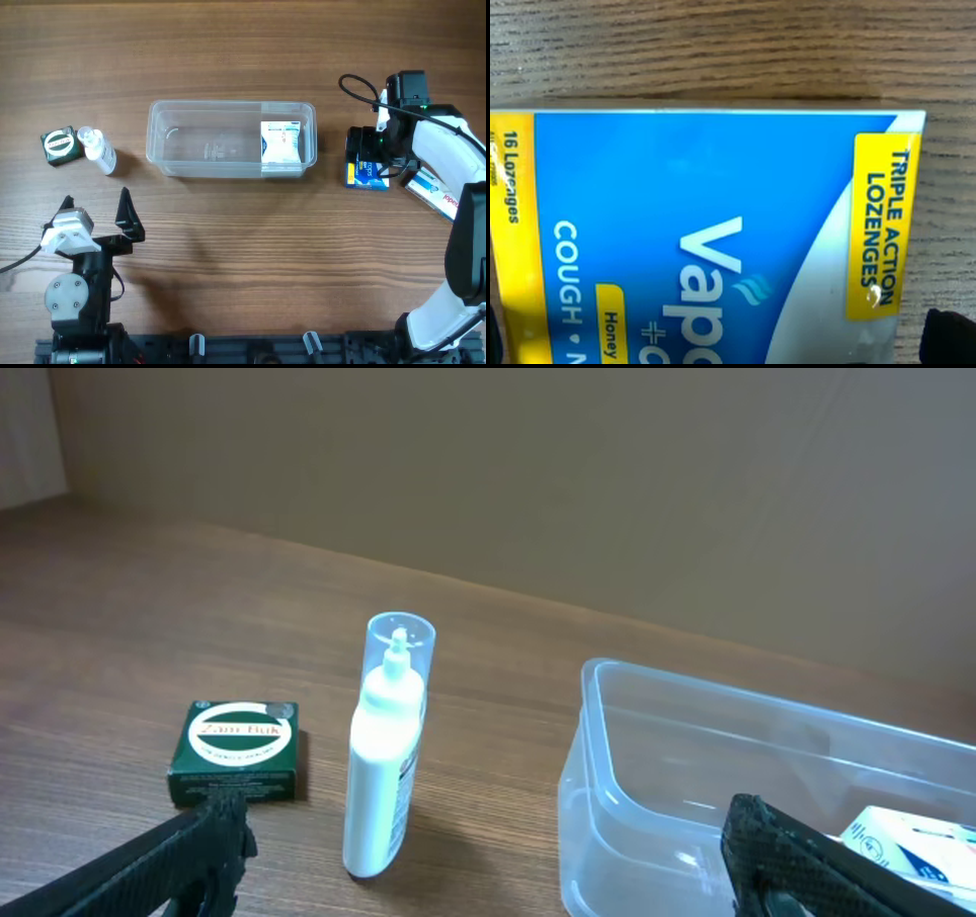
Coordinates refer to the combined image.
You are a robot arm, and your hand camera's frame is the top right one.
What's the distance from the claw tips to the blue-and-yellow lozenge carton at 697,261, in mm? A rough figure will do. 21 millimeters.
